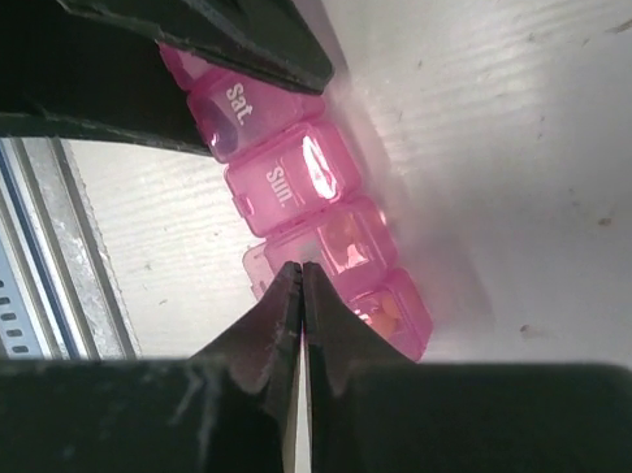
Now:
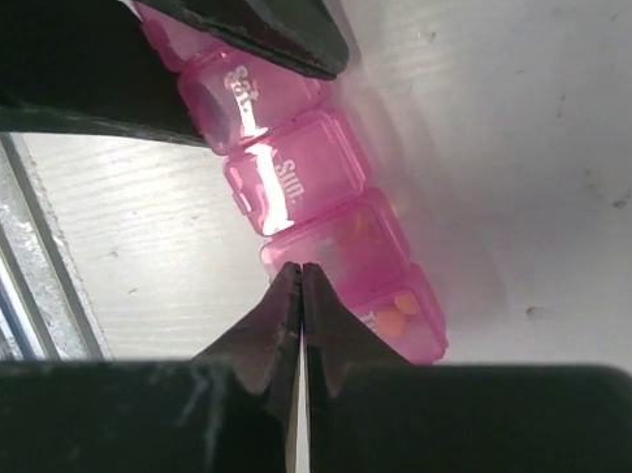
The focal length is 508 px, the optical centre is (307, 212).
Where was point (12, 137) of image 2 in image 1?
[67, 160]
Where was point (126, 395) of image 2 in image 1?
on the gripper
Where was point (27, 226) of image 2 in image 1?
[79, 242]
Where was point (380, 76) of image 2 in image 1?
[373, 102]
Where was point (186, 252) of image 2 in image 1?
[208, 267]
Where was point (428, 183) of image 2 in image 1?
[420, 202]
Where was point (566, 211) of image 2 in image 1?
[552, 229]
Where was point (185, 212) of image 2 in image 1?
[207, 229]
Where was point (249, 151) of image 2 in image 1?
moved
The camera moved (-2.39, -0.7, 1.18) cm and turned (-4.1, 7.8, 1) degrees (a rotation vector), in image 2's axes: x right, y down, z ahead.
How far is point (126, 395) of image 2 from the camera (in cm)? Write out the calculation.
In image 1: it moves with the camera, so can't triangulate
Depth ≈ 3.3 cm
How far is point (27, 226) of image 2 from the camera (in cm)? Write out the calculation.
In image 1: (79, 242)
Lens distortion: small
Without the rotation = (79, 242) rotated by (4.1, -7.8, -1) degrees = (-9, 211)
Parallax in x = -9 − 27 = -36 px
Pixels from centre = -9 − 307 = -316 px
Depth = (focal length × move right − pixels from centre × move ahead) ÷ parallax = (508 × (-2.39) − (-316) × 1.18) ÷ (-36) = (-1214.12 − (-372.88)) ÷ (-36) = -841.24 ÷ (-36) = 23.4 cm
